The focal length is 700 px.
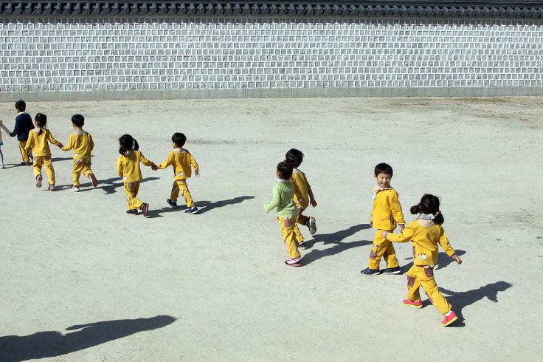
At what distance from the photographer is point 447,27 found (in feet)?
73.9

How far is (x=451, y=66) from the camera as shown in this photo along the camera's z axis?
22.6m

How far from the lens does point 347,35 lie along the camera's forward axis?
21892 millimetres

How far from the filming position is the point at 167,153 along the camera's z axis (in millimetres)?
14054

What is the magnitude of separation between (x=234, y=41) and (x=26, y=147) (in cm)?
1080

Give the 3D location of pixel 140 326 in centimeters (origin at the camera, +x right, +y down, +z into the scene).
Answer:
(-121, 133, 639)

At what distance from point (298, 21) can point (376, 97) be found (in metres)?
3.45

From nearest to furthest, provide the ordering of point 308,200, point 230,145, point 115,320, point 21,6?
point 115,320
point 308,200
point 230,145
point 21,6

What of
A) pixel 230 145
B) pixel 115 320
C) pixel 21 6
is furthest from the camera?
pixel 21 6

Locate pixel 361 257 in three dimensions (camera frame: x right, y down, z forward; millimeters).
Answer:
(1069, 911, 8306)

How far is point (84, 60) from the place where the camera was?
66.9 feet

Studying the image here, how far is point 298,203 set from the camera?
337 inches

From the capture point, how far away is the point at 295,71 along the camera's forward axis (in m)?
21.6

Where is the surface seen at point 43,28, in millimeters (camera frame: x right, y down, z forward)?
(-6586, -4394, 20067)

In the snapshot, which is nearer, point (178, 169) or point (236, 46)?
point (178, 169)

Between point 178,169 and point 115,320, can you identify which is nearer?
point 115,320

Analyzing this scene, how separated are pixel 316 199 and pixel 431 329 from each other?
462 centimetres

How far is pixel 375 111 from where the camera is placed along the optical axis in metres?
19.1

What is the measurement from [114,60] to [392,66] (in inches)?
341

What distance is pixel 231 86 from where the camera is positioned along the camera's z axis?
2136 cm

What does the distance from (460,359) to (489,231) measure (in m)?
3.73

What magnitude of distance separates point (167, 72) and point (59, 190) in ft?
33.1
